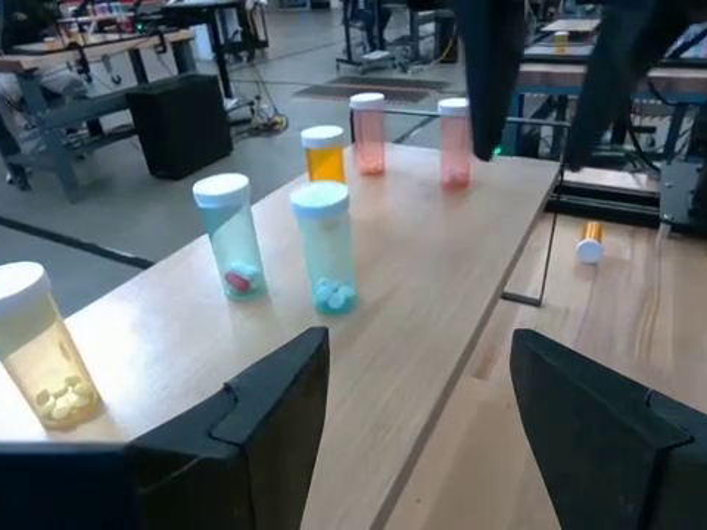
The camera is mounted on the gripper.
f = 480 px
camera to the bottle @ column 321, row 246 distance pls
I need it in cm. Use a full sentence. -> The camera is separated from the bottle @ column 321, row 246 by 22.4cm.
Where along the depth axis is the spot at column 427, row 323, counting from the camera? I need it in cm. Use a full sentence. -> The estimated depth of the spot at column 427, row 323 from the camera is 22.5cm.
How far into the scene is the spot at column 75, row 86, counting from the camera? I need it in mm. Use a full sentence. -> From the viewpoint of this photo, the spot at column 75, row 86 is 3306mm away.
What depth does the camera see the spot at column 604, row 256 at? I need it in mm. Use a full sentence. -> Relative to the camera, the spot at column 604, row 256 sits at a depth of 522mm.
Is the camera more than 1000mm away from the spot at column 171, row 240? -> Yes.
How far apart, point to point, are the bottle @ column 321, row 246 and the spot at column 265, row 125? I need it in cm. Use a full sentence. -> The distance separating the bottle @ column 321, row 246 and the spot at column 265, row 125 is roughly 407.1cm.
